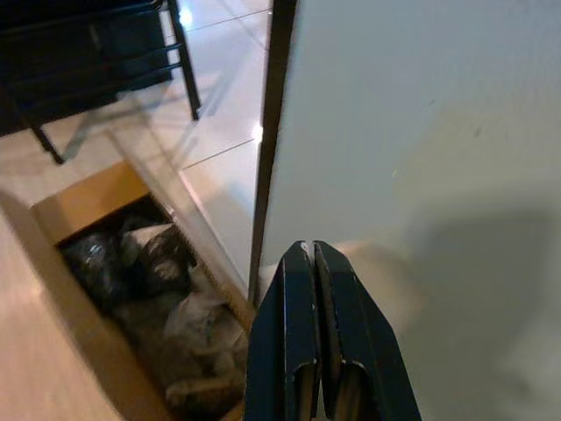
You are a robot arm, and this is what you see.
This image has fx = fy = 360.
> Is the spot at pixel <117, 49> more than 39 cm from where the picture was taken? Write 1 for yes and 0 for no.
1
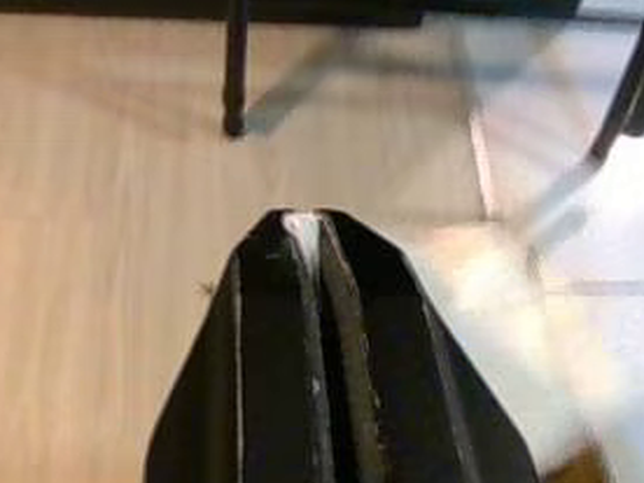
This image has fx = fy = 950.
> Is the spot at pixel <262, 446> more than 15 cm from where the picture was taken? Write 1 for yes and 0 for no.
0
